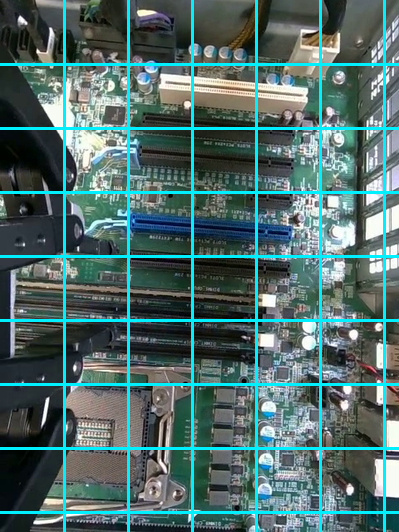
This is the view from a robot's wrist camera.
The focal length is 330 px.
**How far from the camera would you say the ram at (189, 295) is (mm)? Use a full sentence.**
The camera sees the ram at (189, 295) at a depth of 181 mm.

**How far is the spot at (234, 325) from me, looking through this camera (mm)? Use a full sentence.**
Seen from the camera, the spot at (234, 325) lies at a depth of 183 mm.

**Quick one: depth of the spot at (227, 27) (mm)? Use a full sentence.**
The spot at (227, 27) appears at a camera distance of 192 mm.

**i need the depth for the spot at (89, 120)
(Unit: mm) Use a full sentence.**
In camera coordinates, the spot at (89, 120) has a depth of 195 mm.

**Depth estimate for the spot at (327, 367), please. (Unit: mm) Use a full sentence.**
The estimated depth of the spot at (327, 367) from the camera is 184 mm.

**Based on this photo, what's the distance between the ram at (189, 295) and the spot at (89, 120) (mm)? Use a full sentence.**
Measured point to point, the ram at (189, 295) and the spot at (89, 120) are 120 mm apart.

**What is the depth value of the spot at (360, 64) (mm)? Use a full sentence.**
The spot at (360, 64) sits 204 mm from the camera.

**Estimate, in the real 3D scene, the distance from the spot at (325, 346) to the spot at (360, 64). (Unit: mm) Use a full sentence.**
The actual distance between the spot at (325, 346) and the spot at (360, 64) is close to 177 mm.

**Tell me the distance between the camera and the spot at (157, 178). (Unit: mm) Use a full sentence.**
The camera depth at the spot at (157, 178) is 192 mm.

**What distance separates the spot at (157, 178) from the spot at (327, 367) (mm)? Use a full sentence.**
The actual distance between the spot at (157, 178) and the spot at (327, 367) is close to 146 mm.

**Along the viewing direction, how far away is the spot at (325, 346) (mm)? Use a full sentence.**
The estimated depth of the spot at (325, 346) from the camera is 185 mm.

